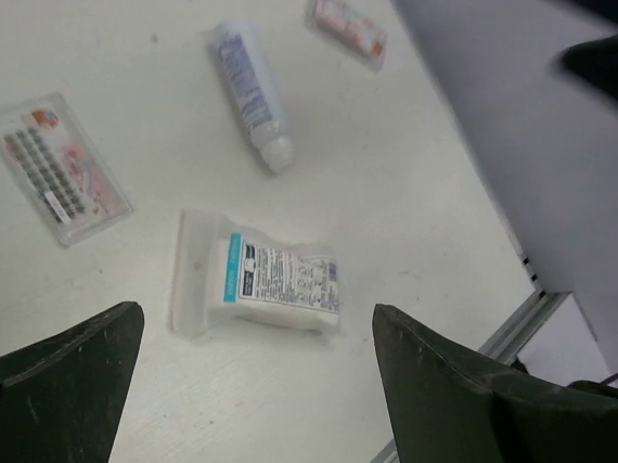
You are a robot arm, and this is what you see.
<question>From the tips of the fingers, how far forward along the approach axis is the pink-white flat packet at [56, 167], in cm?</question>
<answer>About 20.0 cm</answer>
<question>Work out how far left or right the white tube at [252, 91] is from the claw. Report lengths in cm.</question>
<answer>1.5 cm left</answer>
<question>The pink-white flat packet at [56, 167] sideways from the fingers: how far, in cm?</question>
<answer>17.3 cm left</answer>
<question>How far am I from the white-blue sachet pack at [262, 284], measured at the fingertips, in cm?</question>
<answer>About 22.1 cm</answer>
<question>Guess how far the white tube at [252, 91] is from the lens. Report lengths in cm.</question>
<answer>About 41.4 cm</answer>
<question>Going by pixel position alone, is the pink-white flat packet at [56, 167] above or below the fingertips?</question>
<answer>Above</answer>
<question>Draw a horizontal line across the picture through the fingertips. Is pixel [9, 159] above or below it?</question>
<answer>Above</answer>
